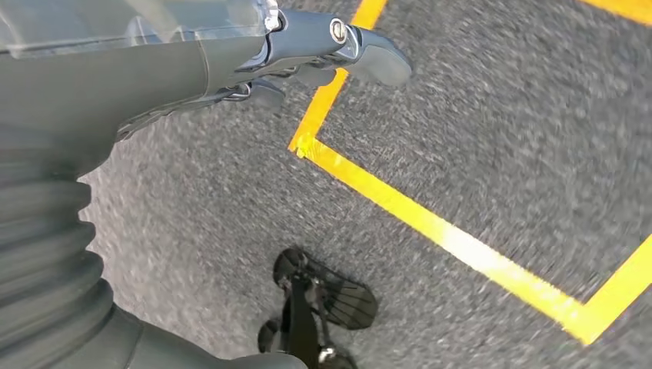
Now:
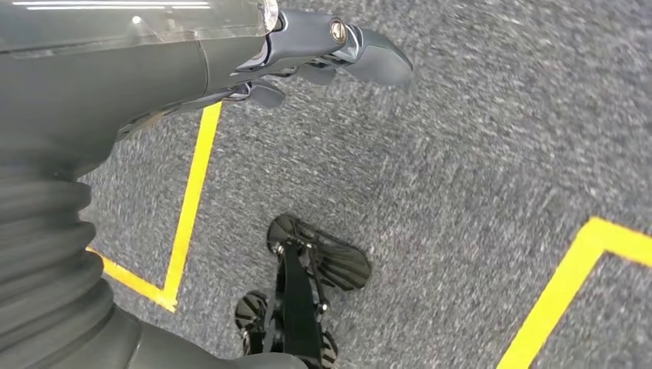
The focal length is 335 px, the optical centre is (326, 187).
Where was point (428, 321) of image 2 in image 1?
[437, 367]
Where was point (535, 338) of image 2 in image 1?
out of view
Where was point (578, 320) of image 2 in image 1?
out of view
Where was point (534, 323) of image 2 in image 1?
out of view
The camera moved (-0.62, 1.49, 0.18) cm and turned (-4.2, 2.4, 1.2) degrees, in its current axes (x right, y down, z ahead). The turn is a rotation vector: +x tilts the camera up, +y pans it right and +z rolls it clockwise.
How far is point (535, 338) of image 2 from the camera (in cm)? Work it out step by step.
In image 1: out of view, so can't triangulate
Estimated depth ≈ 34.4 cm
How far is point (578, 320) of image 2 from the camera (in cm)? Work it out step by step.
In image 1: out of view, so can't triangulate
Estimated depth ≈ 33.0 cm
